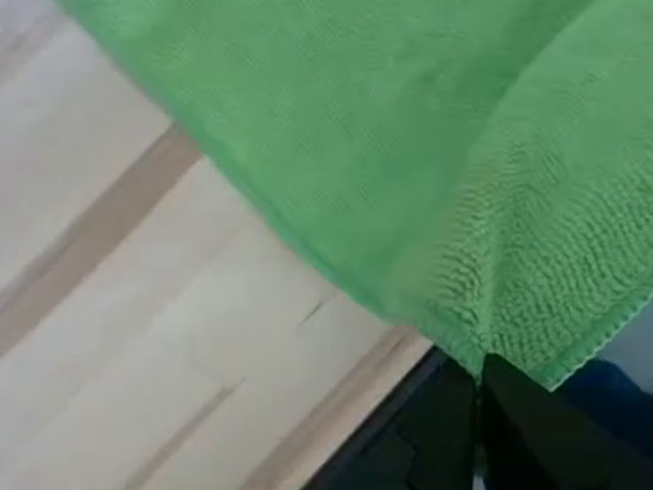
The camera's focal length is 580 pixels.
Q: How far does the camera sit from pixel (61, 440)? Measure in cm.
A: 23.5 cm
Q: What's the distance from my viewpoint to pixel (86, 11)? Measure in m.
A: 0.213 m
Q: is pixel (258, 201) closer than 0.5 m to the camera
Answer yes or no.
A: Yes
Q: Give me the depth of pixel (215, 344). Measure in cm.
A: 24.0 cm
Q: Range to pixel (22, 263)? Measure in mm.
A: 223 mm
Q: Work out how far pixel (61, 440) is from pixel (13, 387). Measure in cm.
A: 2.7 cm
